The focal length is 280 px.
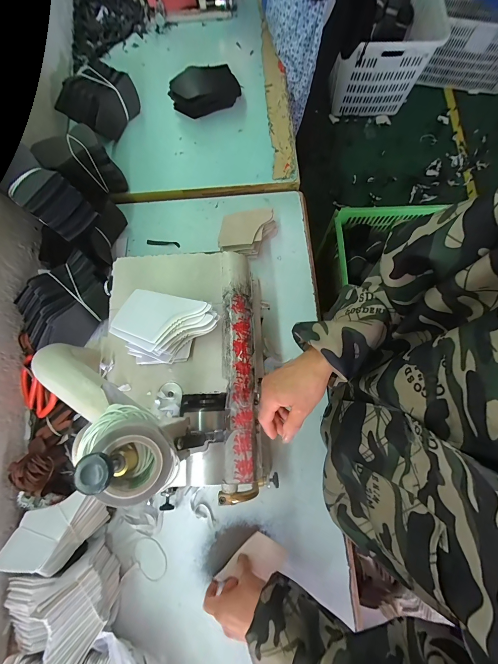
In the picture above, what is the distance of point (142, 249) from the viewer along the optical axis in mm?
623

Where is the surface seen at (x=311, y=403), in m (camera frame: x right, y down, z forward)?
(0.077, 0.088, 0.349)

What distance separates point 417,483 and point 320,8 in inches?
37.49

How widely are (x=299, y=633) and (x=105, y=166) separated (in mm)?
829

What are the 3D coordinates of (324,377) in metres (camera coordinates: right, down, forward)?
(0.092, 0.055, 0.344)

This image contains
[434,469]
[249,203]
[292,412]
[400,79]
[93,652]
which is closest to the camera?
[434,469]

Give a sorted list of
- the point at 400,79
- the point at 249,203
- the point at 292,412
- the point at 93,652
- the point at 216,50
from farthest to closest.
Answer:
the point at 400,79
the point at 216,50
the point at 249,203
the point at 93,652
the point at 292,412

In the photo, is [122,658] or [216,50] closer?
[122,658]

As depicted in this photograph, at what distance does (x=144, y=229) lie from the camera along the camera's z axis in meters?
0.634

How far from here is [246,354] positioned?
419mm

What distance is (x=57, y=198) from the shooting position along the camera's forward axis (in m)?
0.477

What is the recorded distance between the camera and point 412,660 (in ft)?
1.036

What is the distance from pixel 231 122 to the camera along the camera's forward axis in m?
0.681

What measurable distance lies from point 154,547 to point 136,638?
4.86 inches

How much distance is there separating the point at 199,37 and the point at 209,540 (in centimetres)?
118.6

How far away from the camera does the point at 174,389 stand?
0.402 m

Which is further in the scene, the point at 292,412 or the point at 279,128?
the point at 279,128

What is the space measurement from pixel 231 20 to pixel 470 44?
6.528 feet

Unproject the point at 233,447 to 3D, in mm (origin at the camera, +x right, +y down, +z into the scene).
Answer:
(-22, 158, 386)

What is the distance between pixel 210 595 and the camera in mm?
445

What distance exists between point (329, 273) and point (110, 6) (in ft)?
3.750

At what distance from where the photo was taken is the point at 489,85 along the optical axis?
1.863 metres

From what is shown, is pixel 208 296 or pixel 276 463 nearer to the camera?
pixel 208 296
